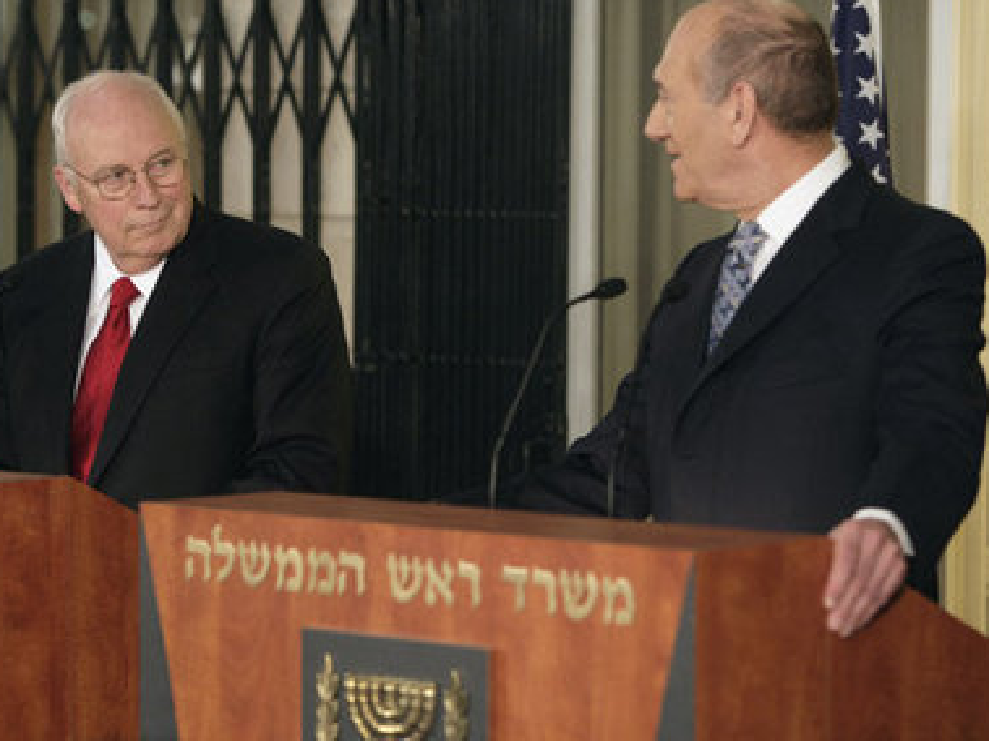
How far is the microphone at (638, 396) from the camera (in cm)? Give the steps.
Edges: (674, 272), (638, 520)
Physical size parallel to the image plane: about 28.3 cm
Size in pixels = sqrt((674 - 638)^2 + (520 - 272)^2) = 251 px
Focal length: about 4240 px
Distance = focal length * physical size / size in pixels = 4240 * 28.3 / 251 = 478.1 cm
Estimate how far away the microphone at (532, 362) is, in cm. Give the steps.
Edges: (625, 278), (487, 505)
Physical size parallel to the image plane: about 30.5 cm
Size in pixels = sqrt((625 - 487)^2 + (505 - 278)^2) = 266 px
Distance = focal length * physical size / size in pixels = 4240 * 30.5 / 266 = 486.2 cm
